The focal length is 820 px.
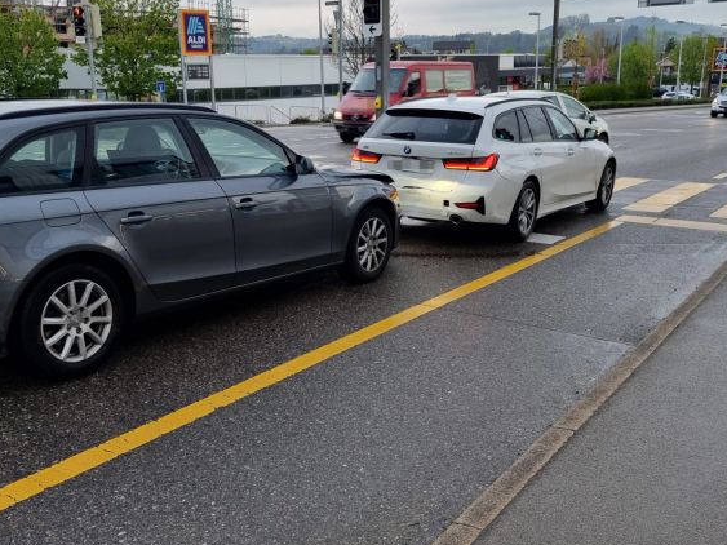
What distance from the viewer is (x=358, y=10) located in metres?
59.3

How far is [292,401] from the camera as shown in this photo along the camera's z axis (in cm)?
450

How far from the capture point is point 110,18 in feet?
166

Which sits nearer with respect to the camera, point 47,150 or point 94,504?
point 94,504

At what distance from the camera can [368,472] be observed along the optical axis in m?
3.71

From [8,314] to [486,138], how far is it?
547 cm

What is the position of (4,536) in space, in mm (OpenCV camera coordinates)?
(-1389, 1022, 3101)

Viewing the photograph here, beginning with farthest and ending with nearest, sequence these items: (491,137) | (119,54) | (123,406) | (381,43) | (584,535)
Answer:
(119,54), (381,43), (491,137), (123,406), (584,535)

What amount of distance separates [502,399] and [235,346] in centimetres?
185

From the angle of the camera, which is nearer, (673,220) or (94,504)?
(94,504)

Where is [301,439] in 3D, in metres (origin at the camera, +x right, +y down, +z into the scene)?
(-0.31, 0.83, 4.02)

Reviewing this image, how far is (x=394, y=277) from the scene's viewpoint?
7.48 meters

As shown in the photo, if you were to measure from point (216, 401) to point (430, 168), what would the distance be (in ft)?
15.3

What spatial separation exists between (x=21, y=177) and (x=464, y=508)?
2.96m

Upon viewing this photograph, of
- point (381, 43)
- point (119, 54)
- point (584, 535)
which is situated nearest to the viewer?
point (584, 535)

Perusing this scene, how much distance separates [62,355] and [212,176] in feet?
5.16

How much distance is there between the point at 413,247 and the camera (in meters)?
8.90

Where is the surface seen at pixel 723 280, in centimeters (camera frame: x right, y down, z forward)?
(321, 8, 742)

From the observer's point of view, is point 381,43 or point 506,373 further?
point 381,43

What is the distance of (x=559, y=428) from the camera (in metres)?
4.18

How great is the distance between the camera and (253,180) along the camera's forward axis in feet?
18.9

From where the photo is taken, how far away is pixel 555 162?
31.4 feet

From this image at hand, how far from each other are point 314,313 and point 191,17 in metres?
25.9
